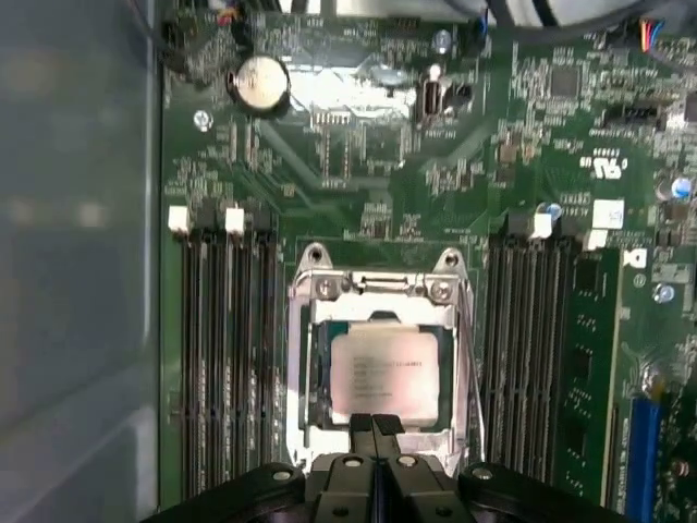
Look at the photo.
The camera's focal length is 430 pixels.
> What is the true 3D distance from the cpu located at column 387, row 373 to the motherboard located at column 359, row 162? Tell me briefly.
0.086 m
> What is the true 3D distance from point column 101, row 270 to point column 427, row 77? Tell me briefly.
0.134 m
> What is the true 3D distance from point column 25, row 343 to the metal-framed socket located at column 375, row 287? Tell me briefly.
0.114 m
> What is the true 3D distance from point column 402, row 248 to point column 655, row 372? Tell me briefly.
0.124 m
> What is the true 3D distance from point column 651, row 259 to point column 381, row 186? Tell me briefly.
0.121 m
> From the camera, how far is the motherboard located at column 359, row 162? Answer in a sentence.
Its depth is about 0.177 m.
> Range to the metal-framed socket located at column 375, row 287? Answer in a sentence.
The depth is 0.174 m.
